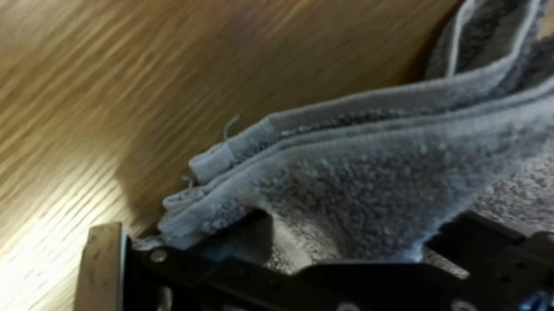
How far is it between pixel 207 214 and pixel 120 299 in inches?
1.87

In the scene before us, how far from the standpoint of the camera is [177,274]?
0.305ft

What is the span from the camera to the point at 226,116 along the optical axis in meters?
0.118

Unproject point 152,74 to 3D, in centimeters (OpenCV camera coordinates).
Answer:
(-4.2, -2.7, 10.6)

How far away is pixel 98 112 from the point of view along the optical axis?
108 mm

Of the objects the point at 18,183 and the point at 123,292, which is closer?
the point at 123,292

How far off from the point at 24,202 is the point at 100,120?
0.045 m

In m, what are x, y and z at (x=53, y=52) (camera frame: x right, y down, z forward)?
(-0.068, -0.032, 0.097)

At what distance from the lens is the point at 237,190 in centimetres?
12.2

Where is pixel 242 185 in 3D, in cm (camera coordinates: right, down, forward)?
(-1.3, 1.1, 12.1)

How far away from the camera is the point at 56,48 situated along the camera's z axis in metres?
0.097

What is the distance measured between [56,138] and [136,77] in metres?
0.036

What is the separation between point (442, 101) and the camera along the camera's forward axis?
0.112 meters

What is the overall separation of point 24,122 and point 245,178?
0.248ft

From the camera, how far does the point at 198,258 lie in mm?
100

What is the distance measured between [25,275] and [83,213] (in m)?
0.042

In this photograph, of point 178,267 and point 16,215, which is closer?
point 178,267

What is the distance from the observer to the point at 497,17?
112mm

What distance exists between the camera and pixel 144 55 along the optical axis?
0.102 m

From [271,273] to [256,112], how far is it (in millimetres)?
60
